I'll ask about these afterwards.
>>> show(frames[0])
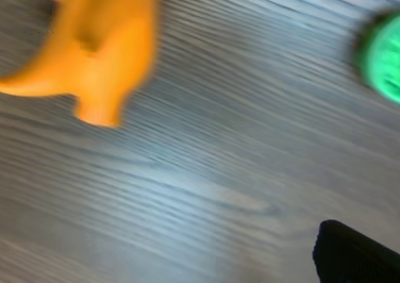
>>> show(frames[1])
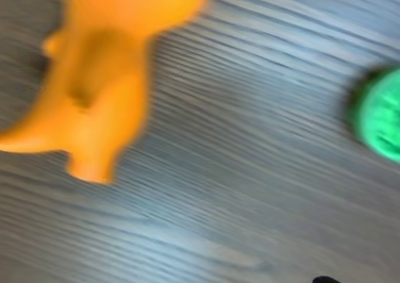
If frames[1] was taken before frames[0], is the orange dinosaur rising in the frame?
yes

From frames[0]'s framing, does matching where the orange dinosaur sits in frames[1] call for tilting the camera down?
no

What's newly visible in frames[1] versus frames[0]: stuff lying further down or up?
up

